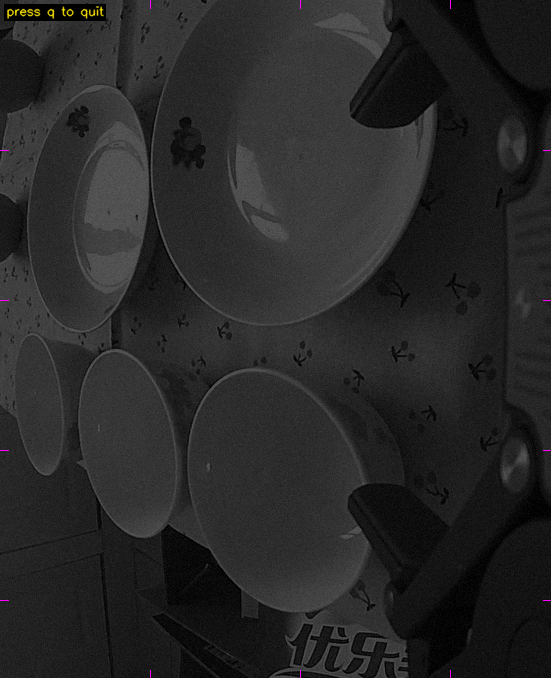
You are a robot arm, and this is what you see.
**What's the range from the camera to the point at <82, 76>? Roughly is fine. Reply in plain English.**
Relative to the camera, the point at <82, 76> sits at a depth of 17 inches.

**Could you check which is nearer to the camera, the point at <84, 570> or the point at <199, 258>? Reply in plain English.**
Looking at the point at <84, 570> and the point at <199, 258>, the camera sits closer to the point at <199, 258>.

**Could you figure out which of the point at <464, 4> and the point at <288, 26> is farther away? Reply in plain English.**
Seen from the camera, of the point at <464, 4> and the point at <288, 26> the further one is the point at <288, 26>.

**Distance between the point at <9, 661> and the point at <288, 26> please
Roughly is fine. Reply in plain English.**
The distance separating the point at <9, 661> and the point at <288, 26> is roughly 65 inches.

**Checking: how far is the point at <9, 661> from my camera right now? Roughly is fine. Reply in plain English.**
The distance from the camera to the point at <9, 661> is 48 inches.

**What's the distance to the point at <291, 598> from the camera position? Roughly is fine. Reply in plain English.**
The distance from the camera to the point at <291, 598> is 9 inches.

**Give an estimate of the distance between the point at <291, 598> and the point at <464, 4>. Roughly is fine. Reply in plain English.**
The point at <464, 4> lies at a distance from the point at <291, 598> of about 9 inches.

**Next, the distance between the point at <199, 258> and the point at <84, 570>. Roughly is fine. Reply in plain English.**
Taking depth into account, the point at <199, 258> and the point at <84, 570> are 55 inches apart.

